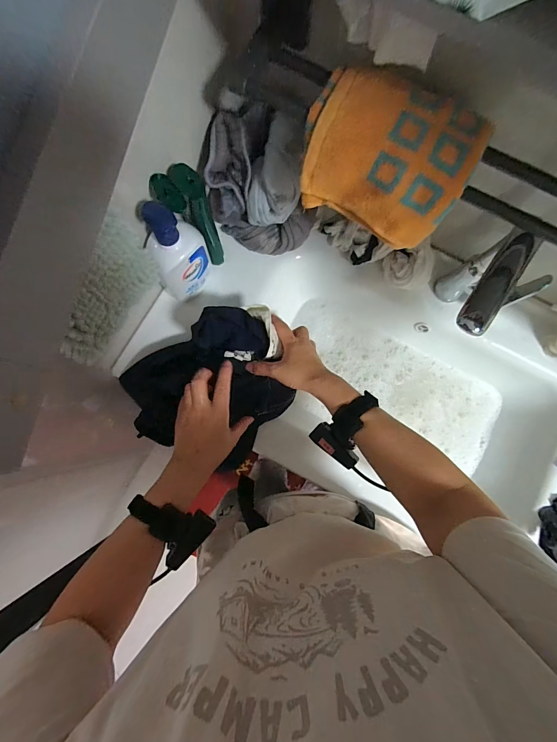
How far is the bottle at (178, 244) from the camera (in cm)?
48.9
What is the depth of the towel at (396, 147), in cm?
35.2
